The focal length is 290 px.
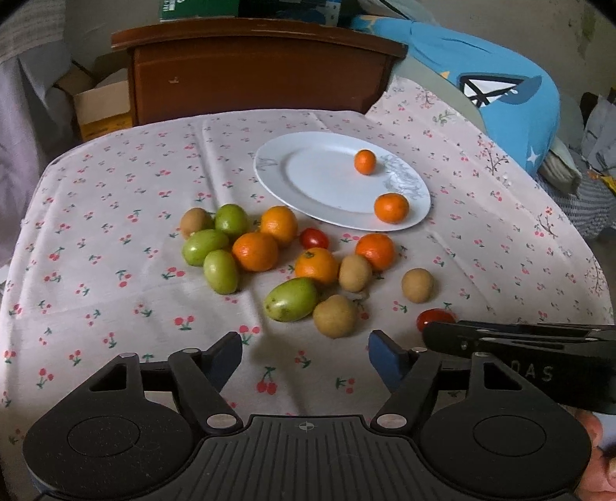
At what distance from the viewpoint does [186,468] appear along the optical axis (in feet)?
0.133

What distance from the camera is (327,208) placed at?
26.9cm

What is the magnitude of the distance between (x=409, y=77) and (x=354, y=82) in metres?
0.103

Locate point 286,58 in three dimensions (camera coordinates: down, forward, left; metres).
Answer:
(-0.308, 0.390, 0.034)

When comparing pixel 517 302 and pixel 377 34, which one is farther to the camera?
pixel 377 34

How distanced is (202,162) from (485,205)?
37.7cm

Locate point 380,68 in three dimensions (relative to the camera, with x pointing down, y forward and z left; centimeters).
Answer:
(-34.1, 45.3, -13.4)

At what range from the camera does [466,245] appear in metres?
0.281

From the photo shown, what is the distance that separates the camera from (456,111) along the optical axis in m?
0.364

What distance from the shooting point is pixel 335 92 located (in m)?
0.468

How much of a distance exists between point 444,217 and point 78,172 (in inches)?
18.10

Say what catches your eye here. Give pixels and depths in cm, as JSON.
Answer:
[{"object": "brown fruit", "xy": [334, 316], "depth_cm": 17.4}]

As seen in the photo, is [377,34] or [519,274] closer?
[519,274]

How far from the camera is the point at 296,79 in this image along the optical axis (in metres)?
0.424

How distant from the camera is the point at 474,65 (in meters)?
0.311

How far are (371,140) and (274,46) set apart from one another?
0.218 metres

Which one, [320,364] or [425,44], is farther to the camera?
[425,44]

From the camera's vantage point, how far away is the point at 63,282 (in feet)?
0.566
